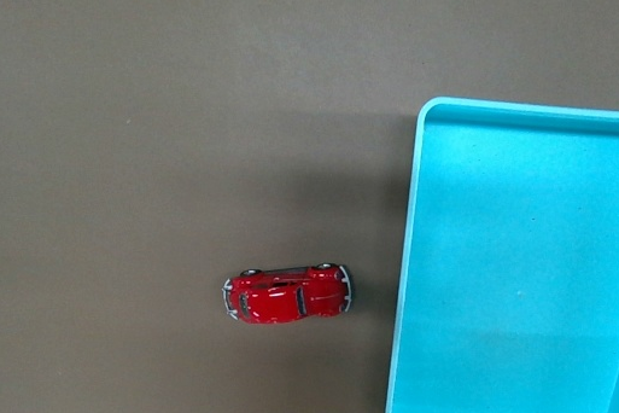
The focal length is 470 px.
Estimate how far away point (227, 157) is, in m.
0.401
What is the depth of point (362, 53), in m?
0.372
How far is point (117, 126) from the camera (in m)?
0.396
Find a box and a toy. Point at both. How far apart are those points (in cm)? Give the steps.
Box: at (525, 284), depth ≈ 42.4 cm
Toy: at (287, 295), depth ≈ 40.0 cm
Gap in the image plane ≈ 21.3 cm
Depth gap = 42.4 − 40.0 = 2.4 cm
Total distance = √(gap in the image plane² + depth gap²) = √(21.3² + 2.4²) = 21.4 cm
